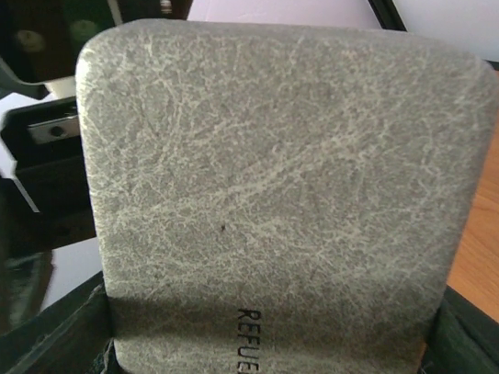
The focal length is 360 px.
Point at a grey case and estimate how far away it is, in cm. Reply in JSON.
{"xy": [284, 174], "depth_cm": 6.0}
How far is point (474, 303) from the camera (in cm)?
31.8
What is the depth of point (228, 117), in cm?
5.7
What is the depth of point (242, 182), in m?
0.061
